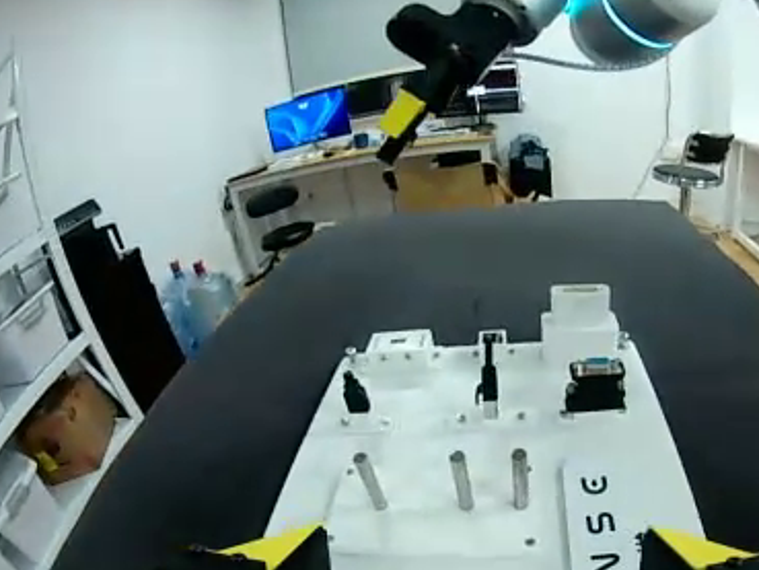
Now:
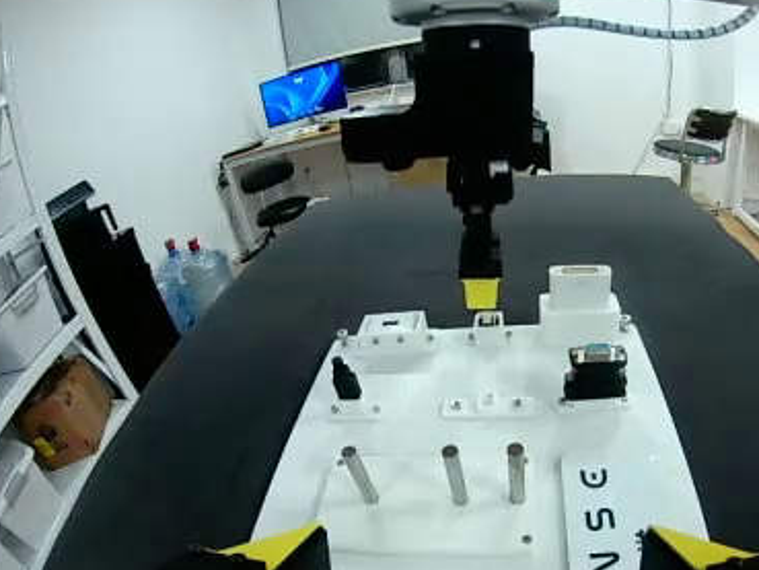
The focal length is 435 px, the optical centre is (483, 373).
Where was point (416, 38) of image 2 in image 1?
[418, 66]
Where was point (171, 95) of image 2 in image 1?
[178, 117]
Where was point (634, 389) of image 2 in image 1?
[632, 401]
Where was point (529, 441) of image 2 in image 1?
[532, 450]
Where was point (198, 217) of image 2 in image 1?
[203, 239]
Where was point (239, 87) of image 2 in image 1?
[245, 113]
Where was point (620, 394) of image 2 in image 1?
[618, 405]
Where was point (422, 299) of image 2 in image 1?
[428, 318]
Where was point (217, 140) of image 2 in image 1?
[222, 165]
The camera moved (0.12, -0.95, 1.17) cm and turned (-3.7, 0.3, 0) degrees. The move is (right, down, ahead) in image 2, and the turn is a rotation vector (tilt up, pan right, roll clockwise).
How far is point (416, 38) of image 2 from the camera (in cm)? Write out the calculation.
Match in image 1: (418, 66)
Lens distortion: too large to triangulate
Estimated depth ≈ 237.6 cm
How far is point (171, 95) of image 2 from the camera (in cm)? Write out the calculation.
Match in image 1: (178, 117)
Lens distortion: too large to triangulate
Estimated depth ≈ 157.4 cm
